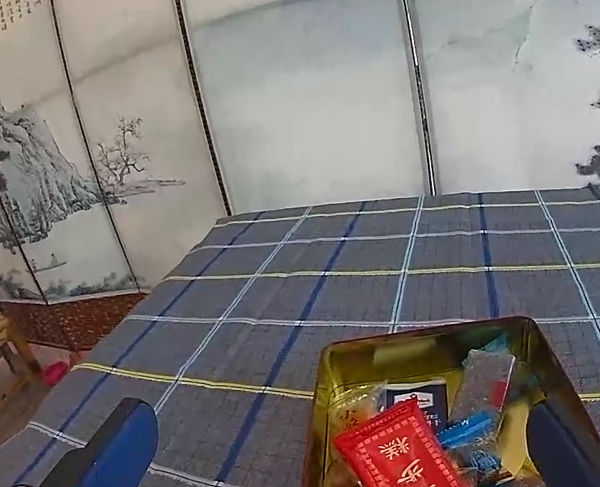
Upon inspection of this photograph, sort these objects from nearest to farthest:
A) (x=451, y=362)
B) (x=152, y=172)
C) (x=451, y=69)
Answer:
1. (x=451, y=362)
2. (x=451, y=69)
3. (x=152, y=172)

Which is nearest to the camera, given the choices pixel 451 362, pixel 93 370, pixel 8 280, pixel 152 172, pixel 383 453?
pixel 383 453

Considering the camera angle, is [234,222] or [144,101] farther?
[144,101]

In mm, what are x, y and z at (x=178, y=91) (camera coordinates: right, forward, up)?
(-299, 999, 368)

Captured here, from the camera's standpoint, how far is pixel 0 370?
171.3 cm

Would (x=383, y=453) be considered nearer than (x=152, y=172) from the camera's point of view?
Yes

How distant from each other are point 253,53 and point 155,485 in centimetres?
84.8

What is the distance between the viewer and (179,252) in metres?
1.244

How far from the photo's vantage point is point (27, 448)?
35.7 centimetres

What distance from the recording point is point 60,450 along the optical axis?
1.152 ft

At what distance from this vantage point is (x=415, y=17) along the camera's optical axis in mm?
764

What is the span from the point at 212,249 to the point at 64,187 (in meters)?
0.868

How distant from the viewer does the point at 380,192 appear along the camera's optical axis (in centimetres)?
94.3

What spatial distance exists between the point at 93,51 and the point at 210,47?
0.415 metres

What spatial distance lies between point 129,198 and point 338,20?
0.783m

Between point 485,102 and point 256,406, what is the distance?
724 millimetres

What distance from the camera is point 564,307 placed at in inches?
15.10

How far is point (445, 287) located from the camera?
47.5 centimetres

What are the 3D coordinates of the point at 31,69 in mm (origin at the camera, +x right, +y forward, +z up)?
(-867, 1138, 565)

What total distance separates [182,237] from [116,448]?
3.834 ft

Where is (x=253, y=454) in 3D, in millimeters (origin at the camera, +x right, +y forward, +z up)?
(-39, 314, -163)

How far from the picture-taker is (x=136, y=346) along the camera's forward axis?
19.73 inches

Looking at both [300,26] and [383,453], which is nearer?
[383,453]
